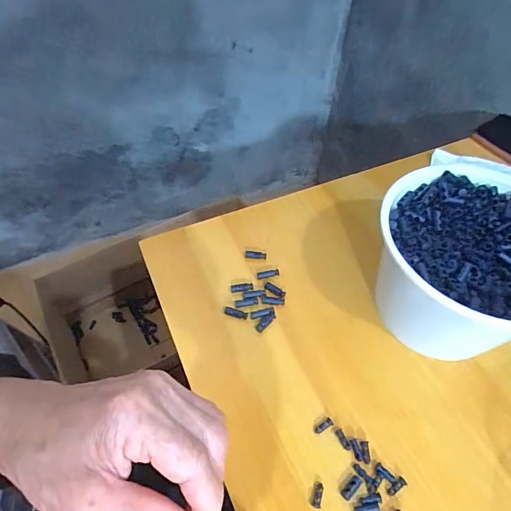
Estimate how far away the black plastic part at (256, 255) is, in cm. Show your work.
Endpoints: (244, 253), (266, 256)
Actual size ≈ 2.5 cm
Apparent size = √((266 − 244)² + (256 − 253)²) = 22 px
Focal length ≈ 390 px
Depth = focal length × actual size / apparent size = 390 × 2.5 / 22 = 44.3 cm
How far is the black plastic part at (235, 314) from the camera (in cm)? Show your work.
Endpoints: (223, 309), (247, 316)
Actual size ≈ 2.5 cm
Apparent size = √((247 − 223)² + (316 − 309)²) = 25 px
Depth = focal length × actual size / apparent size = 390 × 2.5 / 25 = 39.0 cm
